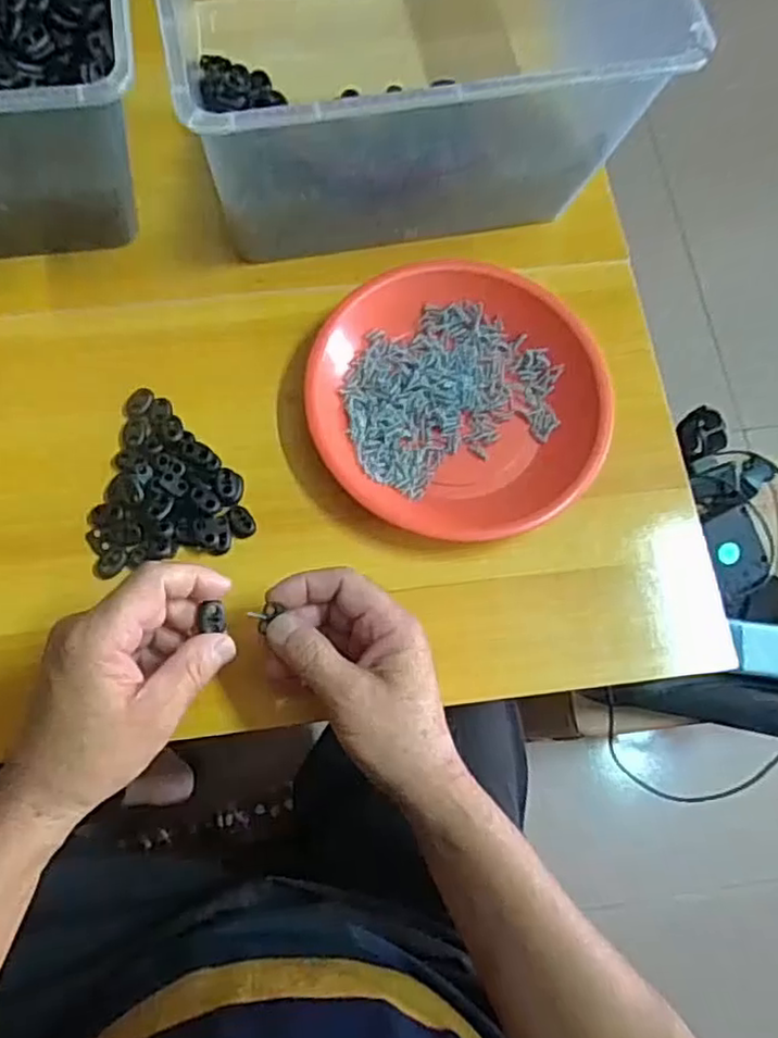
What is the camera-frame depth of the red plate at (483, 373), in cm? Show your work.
Edges: (303, 401), (614, 401)
Physical size across the view ≈ 20.3 cm
Size in pixels = 614 - 303 = 311 px
Focal length ≈ 710 px
Distance from the camera = focal length × physical size / size in pixels = 710 × 20.3 / 311 = 46.3 cm
